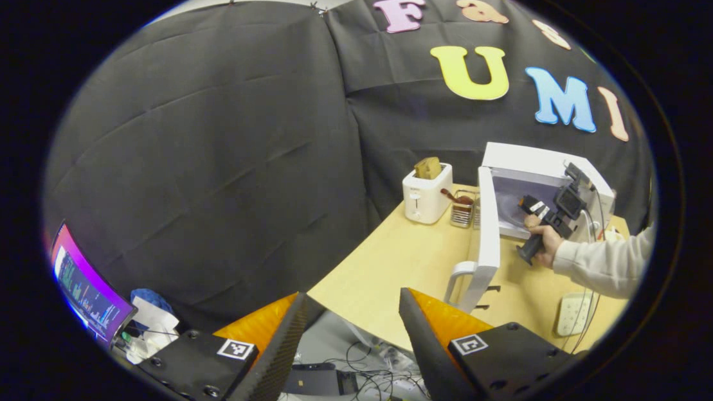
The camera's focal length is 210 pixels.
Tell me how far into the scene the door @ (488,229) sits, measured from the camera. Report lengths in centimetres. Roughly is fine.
27 centimetres
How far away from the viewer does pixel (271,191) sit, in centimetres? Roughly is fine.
74 centimetres
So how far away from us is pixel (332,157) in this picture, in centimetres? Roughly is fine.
96 centimetres
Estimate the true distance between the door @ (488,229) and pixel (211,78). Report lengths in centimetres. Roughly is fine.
90 centimetres
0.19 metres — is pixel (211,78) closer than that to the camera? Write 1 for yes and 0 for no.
0
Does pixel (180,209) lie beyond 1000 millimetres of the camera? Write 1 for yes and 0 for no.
0
